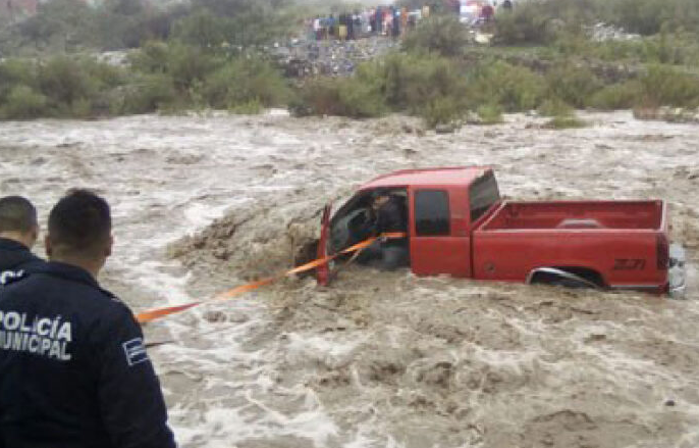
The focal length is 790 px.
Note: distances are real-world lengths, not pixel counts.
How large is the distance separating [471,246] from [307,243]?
8.03 ft

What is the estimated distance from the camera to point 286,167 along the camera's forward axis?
54.0ft

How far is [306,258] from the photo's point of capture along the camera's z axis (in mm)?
9242

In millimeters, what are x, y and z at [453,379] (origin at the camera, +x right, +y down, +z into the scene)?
(857, 1271, 6506)

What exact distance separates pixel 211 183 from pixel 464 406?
33.5ft

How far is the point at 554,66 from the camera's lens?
85.8ft

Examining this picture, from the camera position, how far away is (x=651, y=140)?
1766cm

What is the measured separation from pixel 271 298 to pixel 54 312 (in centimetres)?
617

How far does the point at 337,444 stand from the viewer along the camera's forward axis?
579cm

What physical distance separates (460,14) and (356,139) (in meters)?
21.7

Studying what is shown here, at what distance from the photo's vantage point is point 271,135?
20.4m

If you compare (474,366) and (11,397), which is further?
(474,366)

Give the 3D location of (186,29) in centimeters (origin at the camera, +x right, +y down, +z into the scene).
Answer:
(-635, -761, 3101)

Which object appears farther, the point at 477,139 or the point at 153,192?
the point at 477,139

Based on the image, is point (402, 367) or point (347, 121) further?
point (347, 121)

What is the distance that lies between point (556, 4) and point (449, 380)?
33984 mm

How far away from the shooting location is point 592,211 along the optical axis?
28.5 feet

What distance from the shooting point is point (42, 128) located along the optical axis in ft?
71.9

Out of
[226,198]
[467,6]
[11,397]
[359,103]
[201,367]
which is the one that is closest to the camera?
[11,397]

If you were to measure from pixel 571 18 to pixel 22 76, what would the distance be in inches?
865

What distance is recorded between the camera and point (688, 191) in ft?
43.6

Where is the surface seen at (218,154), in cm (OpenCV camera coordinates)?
(-298, -158, 1806)

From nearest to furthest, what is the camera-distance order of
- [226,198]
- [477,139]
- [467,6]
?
[226,198]
[477,139]
[467,6]
